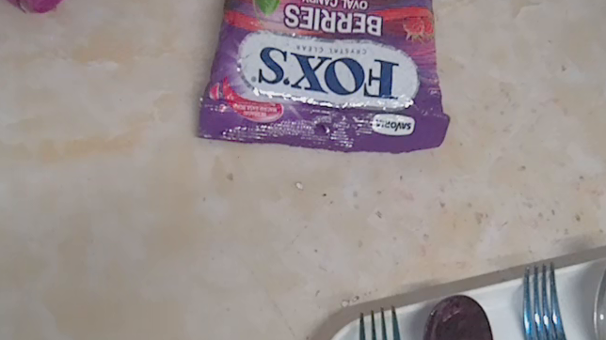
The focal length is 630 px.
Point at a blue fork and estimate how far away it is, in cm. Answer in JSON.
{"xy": [541, 313], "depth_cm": 32.7}
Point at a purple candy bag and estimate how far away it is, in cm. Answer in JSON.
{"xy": [327, 51], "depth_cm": 32.4}
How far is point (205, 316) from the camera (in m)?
0.294
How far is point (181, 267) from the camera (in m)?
0.298
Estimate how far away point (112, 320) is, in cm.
28.4
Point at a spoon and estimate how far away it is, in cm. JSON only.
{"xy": [459, 336], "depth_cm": 29.7}
